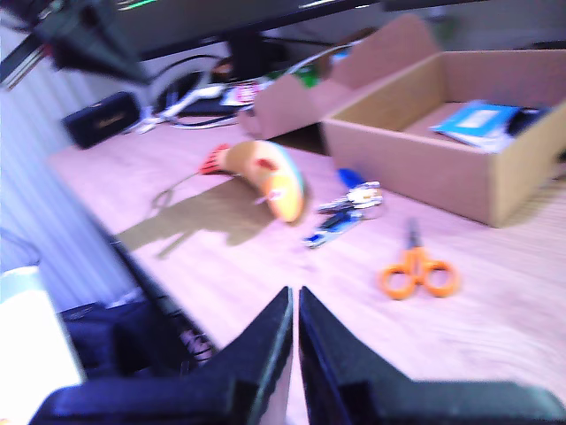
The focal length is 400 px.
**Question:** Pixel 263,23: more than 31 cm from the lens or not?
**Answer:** yes

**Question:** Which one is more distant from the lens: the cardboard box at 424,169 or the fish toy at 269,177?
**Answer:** the fish toy

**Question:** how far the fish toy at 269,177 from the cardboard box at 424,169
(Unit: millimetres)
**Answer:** 162 mm

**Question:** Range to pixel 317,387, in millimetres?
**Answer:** 93 mm

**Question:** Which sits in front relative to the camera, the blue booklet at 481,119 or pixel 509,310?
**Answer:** pixel 509,310

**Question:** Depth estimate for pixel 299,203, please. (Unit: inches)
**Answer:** 16 in

